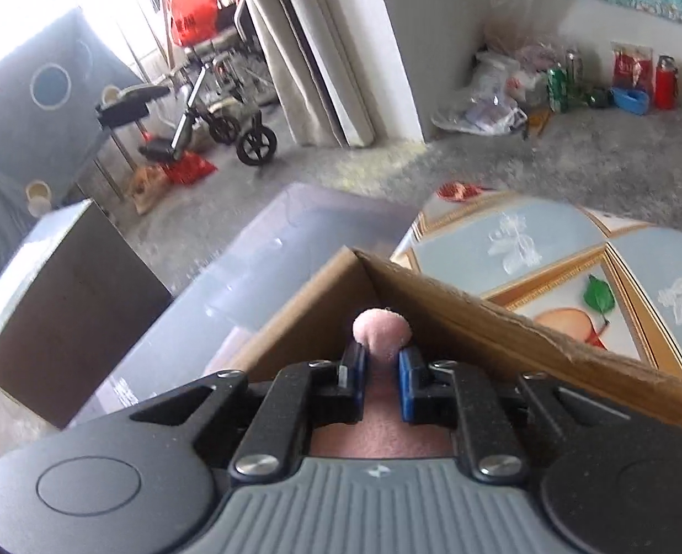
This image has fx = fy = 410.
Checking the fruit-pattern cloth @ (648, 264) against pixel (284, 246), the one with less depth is the fruit-pattern cloth @ (648, 264).
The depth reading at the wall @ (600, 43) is 1174 millimetres.
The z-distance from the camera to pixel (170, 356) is 374 millimetres.
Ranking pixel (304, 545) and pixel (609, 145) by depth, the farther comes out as pixel (609, 145).
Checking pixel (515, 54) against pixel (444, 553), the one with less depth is pixel (444, 553).
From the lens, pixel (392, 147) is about 1437 millimetres away.
